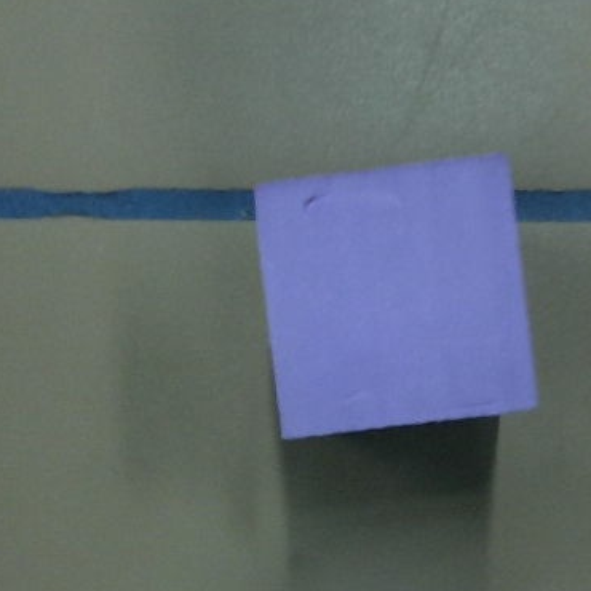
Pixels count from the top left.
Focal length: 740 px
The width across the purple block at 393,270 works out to 6.3 centimeters.
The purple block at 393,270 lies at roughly 18.4 centimeters from the camera.
